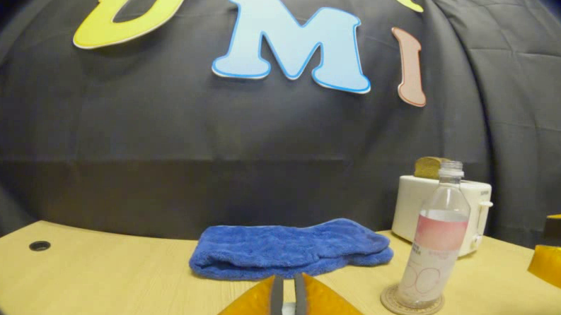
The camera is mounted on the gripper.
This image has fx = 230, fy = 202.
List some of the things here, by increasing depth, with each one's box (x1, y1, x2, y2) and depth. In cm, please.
- clear plastic bottle: [396, 161, 470, 309]; 19.5 cm
- blue towel: [189, 218, 393, 280]; 32.7 cm
- white toaster: [391, 175, 492, 256]; 47.1 cm

